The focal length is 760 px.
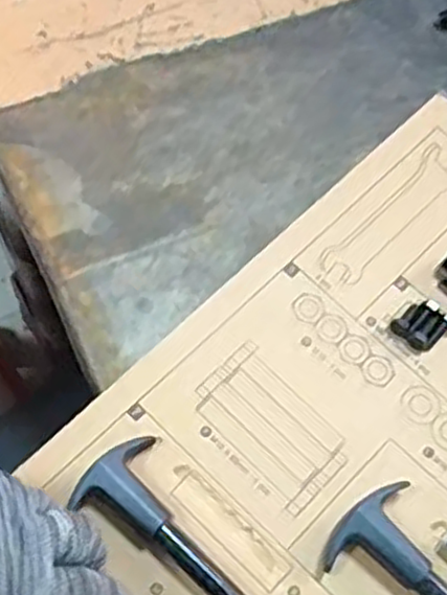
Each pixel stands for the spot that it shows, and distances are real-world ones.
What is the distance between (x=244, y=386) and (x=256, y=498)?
5.7 cm

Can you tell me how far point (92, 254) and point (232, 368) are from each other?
0.106m

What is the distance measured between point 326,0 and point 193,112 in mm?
133

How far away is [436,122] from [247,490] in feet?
0.831

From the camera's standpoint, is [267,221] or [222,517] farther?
[267,221]

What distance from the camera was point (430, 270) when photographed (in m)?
0.431

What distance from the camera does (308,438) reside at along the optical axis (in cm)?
38.0

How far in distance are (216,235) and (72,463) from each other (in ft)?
0.521

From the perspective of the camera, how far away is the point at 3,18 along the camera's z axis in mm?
494

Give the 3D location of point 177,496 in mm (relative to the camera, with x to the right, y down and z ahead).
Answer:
(-22, 94, 356)

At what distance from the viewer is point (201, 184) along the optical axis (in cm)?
45.7

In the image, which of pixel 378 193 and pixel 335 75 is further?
pixel 335 75

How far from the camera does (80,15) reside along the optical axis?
1.652 feet

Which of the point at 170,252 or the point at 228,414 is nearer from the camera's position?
the point at 228,414

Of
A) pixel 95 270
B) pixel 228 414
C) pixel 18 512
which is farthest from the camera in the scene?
pixel 95 270

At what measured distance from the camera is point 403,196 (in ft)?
1.480

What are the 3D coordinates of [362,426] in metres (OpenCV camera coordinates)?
(0.070, 0.065, 0.386)

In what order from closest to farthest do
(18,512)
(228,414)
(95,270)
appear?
(18,512) → (228,414) → (95,270)

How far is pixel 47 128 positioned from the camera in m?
0.461

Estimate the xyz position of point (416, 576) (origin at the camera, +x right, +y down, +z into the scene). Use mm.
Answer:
(86, 125, 339)

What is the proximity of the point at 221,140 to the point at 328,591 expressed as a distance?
266mm

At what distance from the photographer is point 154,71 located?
1.610 ft

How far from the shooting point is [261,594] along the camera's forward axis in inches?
13.42
